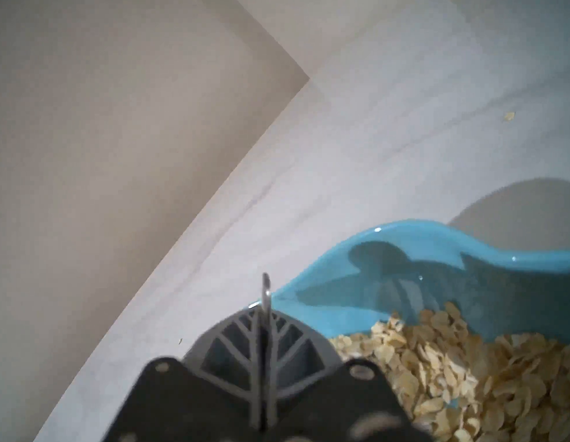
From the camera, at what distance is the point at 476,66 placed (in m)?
0.233

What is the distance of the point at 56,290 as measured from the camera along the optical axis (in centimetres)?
68.4

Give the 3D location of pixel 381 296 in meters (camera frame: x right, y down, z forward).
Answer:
(0.041, 0.032, 0.119)

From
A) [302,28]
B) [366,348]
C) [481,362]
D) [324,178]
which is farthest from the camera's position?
[302,28]

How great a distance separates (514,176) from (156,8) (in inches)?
40.58

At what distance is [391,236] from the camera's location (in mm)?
103

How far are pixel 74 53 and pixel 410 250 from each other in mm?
982

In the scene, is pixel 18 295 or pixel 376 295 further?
pixel 18 295

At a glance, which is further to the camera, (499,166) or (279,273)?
(279,273)

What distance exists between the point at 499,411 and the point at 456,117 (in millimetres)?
203

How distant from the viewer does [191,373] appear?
0.069 metres

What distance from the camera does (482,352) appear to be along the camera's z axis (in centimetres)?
8.7

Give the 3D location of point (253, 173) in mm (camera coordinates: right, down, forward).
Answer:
(-63, -99, 575)

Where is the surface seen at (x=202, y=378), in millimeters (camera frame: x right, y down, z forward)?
(-21, 41, 68)

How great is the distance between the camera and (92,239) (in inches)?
28.75

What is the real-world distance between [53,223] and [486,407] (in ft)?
3.020

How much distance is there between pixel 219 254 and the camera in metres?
0.397

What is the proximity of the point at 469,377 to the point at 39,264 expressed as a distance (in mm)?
935

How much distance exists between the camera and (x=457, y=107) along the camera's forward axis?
0.216 metres

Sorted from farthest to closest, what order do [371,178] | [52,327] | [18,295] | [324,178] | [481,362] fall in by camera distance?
[52,327] → [18,295] → [324,178] → [371,178] → [481,362]

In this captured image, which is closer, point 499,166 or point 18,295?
point 499,166

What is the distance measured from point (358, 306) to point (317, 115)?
1.511 feet

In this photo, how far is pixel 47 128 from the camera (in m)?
0.657
